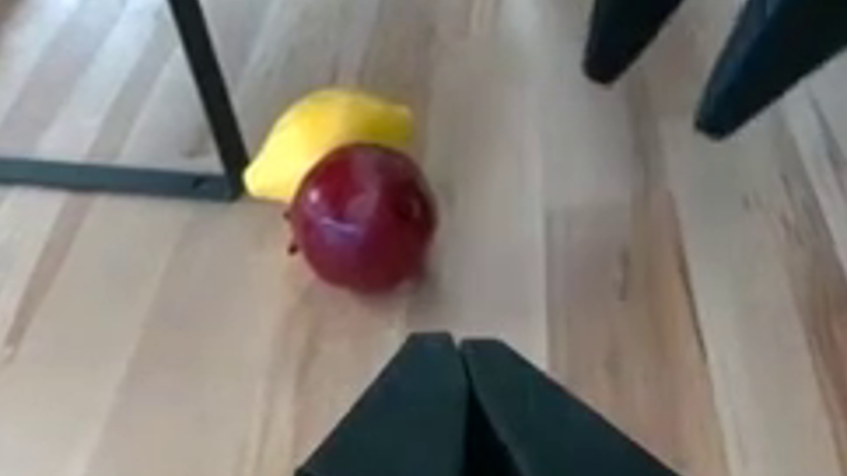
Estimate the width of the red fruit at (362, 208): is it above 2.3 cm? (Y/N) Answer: Y
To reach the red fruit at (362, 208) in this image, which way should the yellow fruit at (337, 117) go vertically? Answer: Down
